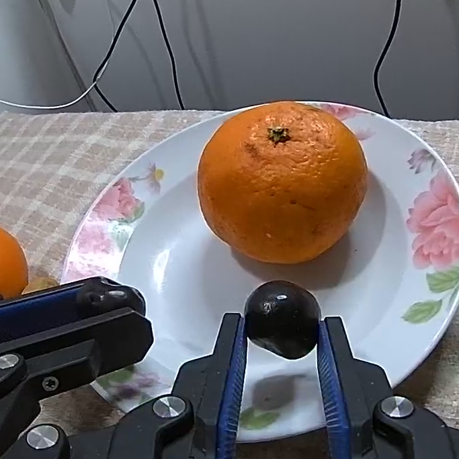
The big orange near (283, 173) — depth, in inches? Roughly is fine. Leave out the unit.
Answer:
6
How wide does the hand have to open to take the big orange near (283, 173), in inches? Roughly is fine. Leave out the unit.
Answer:
3
How far does the flowered plate lie from the point of view of this shot, in inches? Roughly is fine. Leave out the unit.
Answer:
6
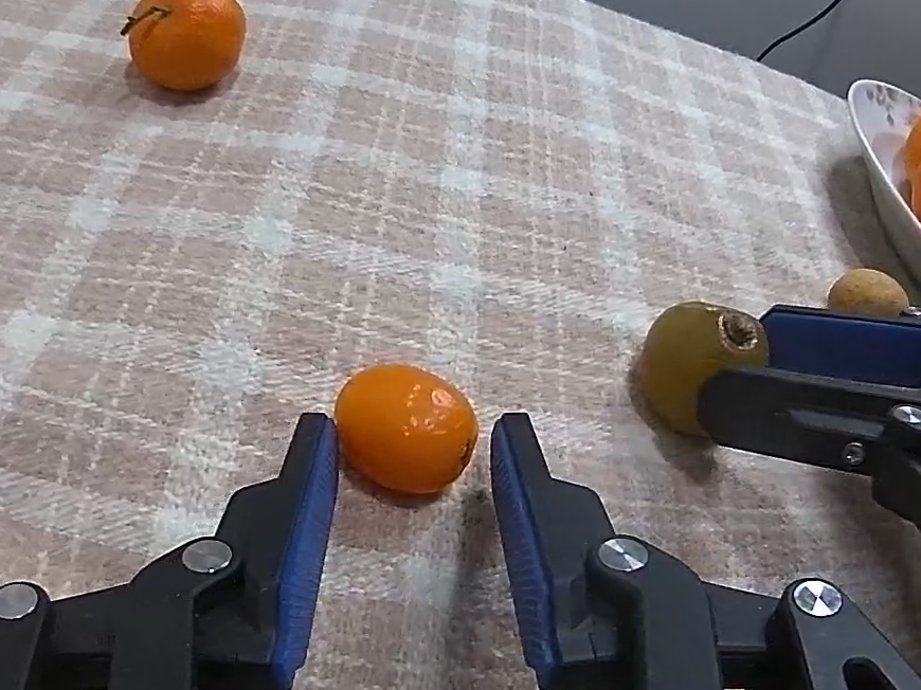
The small oval orange fruit near (407, 429) — depth, in inches? Roughly is fine. Leave out the unit.
Answer:
5
How wide does the hand have to open to take the small oval orange fruit near (407, 429), in inches? Roughly is fine. Leave out the unit.
Answer:
1
